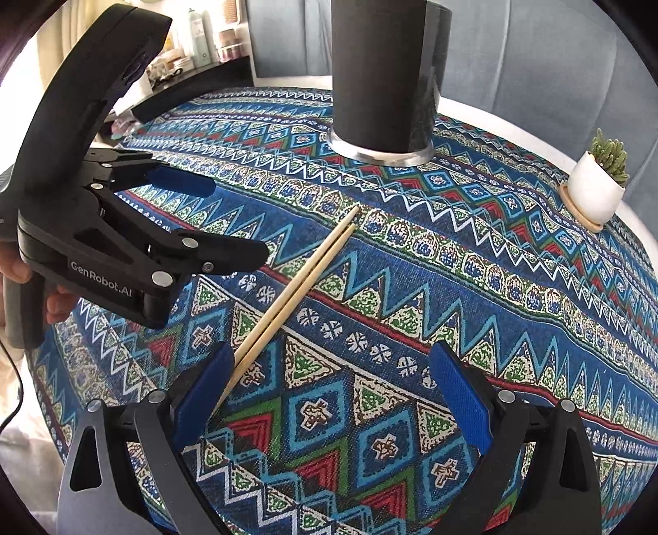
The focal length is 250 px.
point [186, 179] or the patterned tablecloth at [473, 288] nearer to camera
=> the patterned tablecloth at [473, 288]
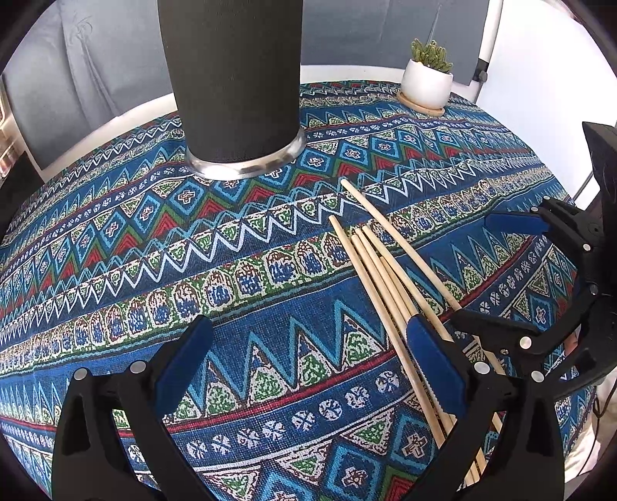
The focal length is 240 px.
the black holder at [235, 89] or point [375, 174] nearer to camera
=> the black holder at [235, 89]
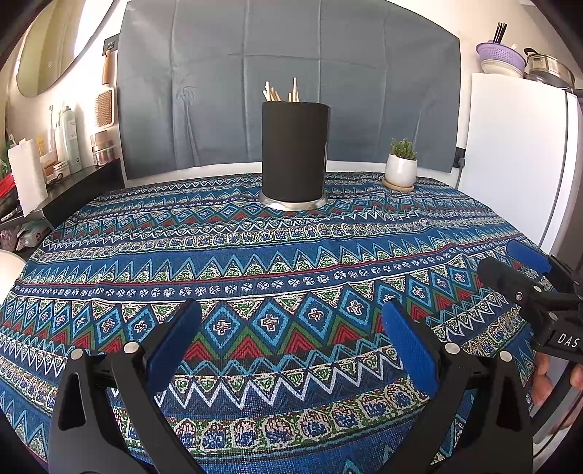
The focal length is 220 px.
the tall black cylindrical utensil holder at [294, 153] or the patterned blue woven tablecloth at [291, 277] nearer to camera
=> the patterned blue woven tablecloth
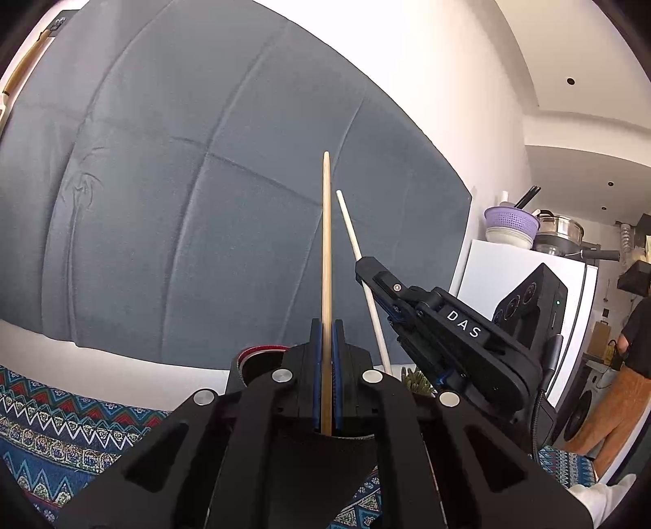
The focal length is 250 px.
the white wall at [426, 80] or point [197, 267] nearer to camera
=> point [197, 267]
